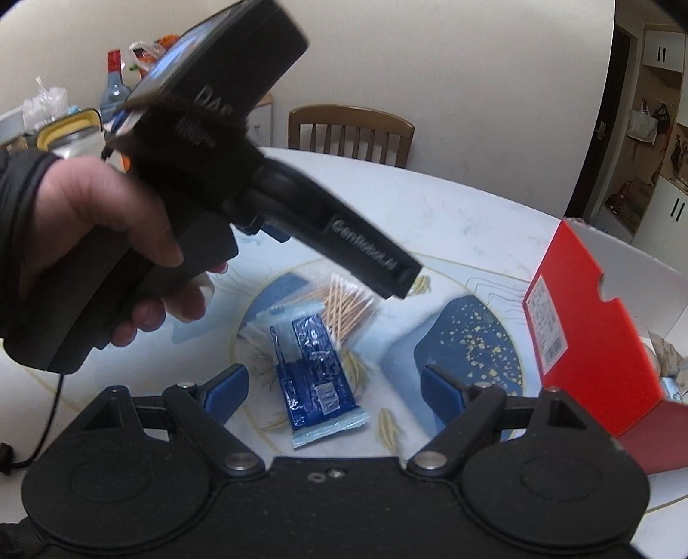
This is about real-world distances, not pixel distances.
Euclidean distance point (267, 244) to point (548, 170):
47.7 in
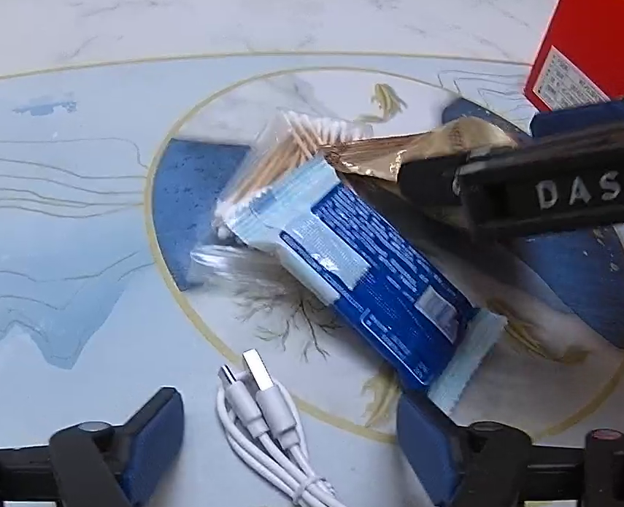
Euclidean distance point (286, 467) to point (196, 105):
8.2 in
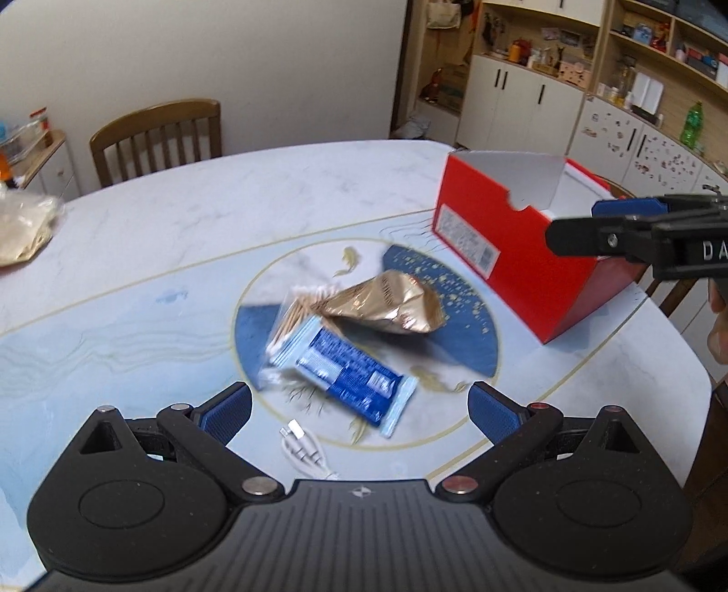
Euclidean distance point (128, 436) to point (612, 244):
8.2 in
